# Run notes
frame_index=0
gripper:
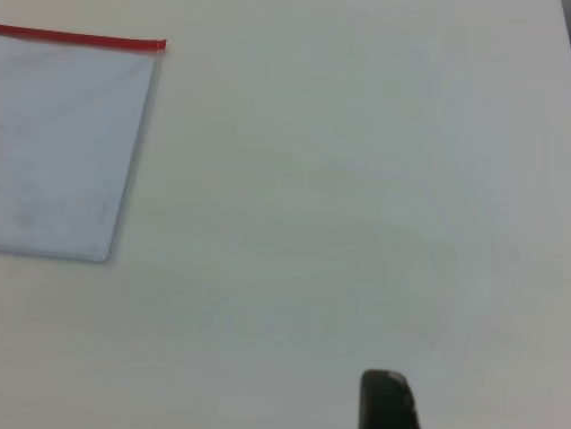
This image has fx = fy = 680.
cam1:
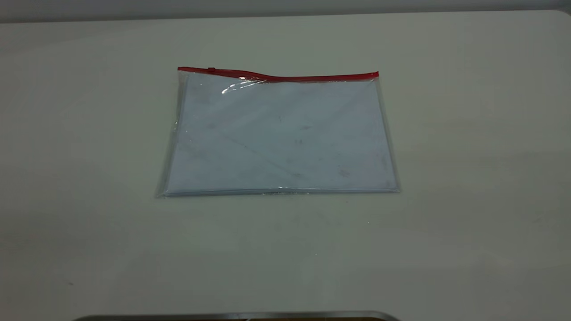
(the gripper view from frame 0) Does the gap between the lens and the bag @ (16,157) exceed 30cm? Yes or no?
yes
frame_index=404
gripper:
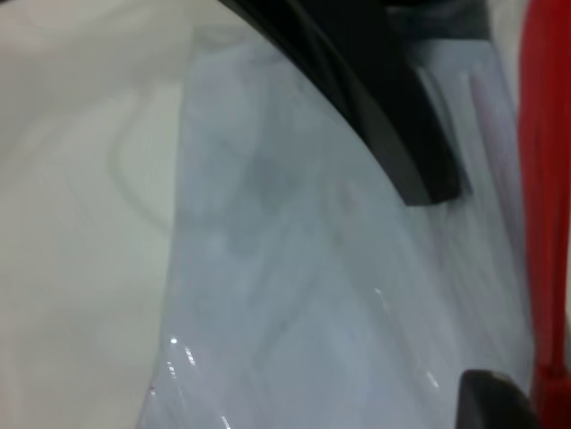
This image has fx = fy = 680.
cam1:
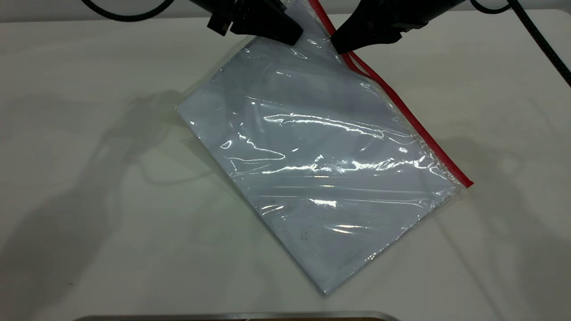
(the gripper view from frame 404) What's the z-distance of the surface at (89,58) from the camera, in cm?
42.5
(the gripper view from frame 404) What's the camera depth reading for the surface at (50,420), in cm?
33.4
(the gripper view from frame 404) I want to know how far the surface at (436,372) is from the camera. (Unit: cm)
28.6
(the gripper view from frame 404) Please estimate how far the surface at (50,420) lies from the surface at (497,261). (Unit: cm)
22.4
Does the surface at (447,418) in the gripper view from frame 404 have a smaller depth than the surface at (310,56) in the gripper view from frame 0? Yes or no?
yes
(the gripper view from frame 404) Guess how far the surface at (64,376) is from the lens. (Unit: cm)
34.1
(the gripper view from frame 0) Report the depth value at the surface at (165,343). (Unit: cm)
48.5
